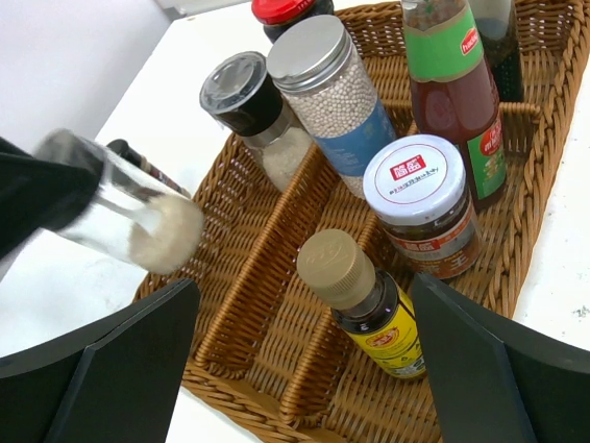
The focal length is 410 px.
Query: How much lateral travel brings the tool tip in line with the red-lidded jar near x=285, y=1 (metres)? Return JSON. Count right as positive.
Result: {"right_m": -0.020}
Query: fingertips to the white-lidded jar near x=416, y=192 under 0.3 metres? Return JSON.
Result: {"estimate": true}
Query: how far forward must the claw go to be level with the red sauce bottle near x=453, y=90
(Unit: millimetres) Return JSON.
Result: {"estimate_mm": 128}
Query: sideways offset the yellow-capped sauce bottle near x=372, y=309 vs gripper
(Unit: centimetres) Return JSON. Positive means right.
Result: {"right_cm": 3.1}
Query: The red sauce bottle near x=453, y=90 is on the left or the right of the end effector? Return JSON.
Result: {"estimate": "right"}
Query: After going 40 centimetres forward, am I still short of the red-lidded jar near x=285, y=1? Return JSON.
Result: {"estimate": false}
